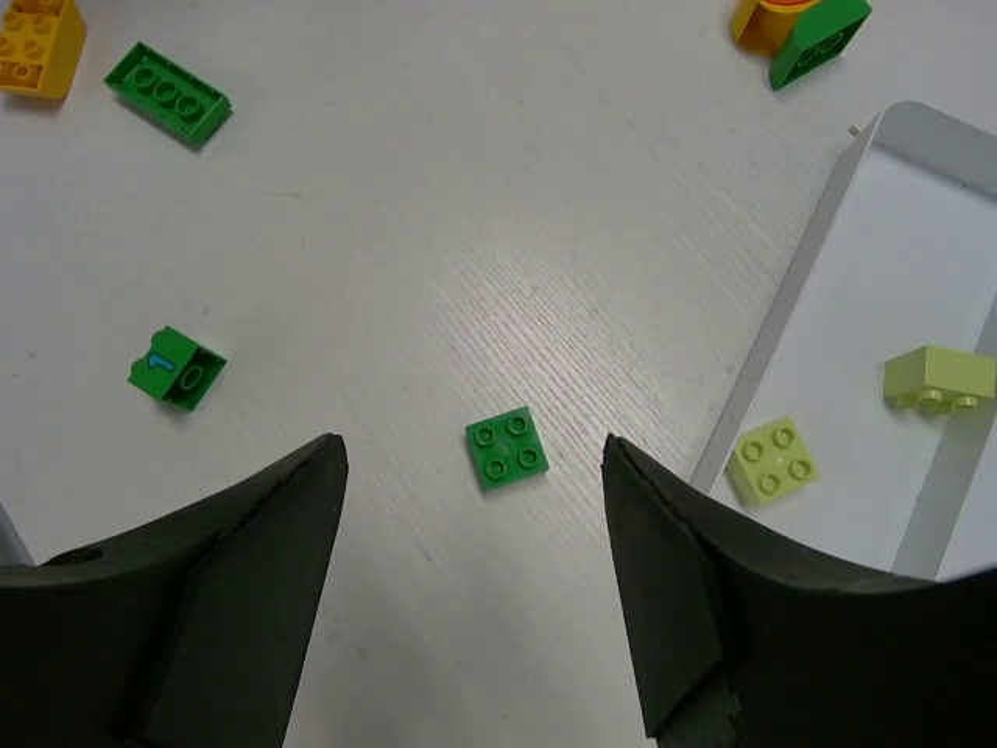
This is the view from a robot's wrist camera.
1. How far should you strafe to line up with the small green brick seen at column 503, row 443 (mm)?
Right 8mm.
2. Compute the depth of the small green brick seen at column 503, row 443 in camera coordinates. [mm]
About 284mm.
